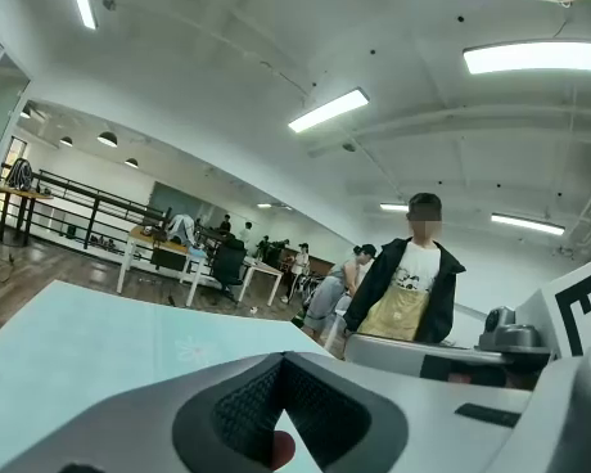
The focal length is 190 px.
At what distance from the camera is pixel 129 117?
2079mm

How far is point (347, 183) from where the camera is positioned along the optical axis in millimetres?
4766

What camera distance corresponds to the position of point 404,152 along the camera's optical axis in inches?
119.27

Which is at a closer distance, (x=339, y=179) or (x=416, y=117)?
(x=416, y=117)

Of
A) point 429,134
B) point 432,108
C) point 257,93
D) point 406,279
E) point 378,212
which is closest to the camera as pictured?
point 406,279

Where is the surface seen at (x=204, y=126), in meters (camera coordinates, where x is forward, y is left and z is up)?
(2.783, 1.409, 1.811)

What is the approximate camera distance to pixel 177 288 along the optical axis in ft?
8.138

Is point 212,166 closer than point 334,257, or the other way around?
point 212,166

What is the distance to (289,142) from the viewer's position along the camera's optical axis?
3.768 metres

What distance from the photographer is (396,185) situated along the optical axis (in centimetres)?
397.6

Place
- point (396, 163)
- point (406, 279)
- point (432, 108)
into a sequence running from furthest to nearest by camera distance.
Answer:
point (396, 163)
point (432, 108)
point (406, 279)

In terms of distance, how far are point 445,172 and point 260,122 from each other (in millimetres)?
3323

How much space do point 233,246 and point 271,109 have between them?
2.562 meters

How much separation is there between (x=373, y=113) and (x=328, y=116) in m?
1.030

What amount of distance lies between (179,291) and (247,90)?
343.1cm

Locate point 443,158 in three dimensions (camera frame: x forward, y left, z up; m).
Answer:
(2.673, -2.348, 1.281)

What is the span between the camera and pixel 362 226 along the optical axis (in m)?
5.587

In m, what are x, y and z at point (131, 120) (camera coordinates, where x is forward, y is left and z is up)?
(2.110, 2.312, 1.794)

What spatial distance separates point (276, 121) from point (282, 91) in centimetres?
71.7

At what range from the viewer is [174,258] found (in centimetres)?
293.1

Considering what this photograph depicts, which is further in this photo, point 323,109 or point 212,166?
point 212,166

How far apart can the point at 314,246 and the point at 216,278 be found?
3.548 meters

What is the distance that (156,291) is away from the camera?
208.4 centimetres
